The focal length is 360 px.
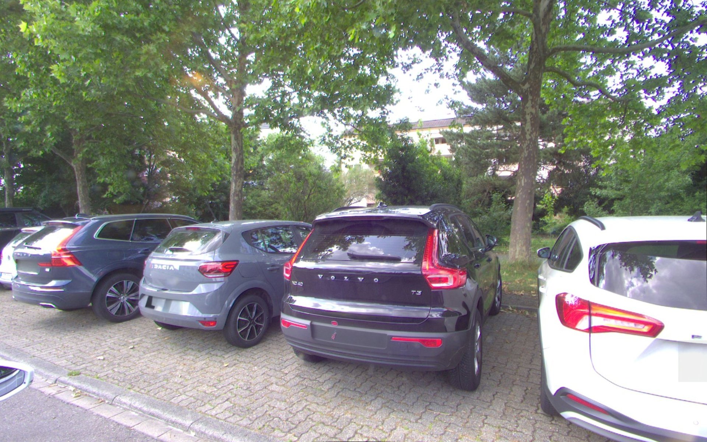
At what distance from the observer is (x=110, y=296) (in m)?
5.57

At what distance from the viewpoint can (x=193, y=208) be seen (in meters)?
30.4

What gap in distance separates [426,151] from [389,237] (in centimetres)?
1418

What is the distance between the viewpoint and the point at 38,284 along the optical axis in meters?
5.15

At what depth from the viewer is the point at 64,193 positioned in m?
23.2

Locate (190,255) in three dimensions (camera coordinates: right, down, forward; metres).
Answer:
(-1.90, 0.31, 4.20)

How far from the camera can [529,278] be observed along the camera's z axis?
7813 mm

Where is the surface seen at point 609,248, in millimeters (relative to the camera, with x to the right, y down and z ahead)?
(1548, 124, 2194)

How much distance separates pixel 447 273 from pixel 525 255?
6585 mm

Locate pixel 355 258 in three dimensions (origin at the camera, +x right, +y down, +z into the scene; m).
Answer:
(0.02, 0.24, 2.93)

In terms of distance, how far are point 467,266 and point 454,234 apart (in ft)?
1.59

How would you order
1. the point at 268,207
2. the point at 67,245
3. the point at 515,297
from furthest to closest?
the point at 268,207 > the point at 515,297 > the point at 67,245

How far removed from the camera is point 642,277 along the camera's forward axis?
2.04 meters

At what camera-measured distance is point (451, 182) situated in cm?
1498

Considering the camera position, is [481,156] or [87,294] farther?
[481,156]

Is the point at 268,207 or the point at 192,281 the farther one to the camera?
the point at 268,207

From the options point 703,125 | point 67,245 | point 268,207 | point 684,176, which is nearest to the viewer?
point 67,245

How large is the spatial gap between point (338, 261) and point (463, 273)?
1.00 m

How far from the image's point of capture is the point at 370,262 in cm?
288

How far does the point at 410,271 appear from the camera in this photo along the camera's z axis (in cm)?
280

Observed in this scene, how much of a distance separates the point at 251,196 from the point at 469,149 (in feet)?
67.5

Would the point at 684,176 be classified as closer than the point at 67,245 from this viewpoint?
No

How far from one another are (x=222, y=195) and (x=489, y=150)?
22982 millimetres
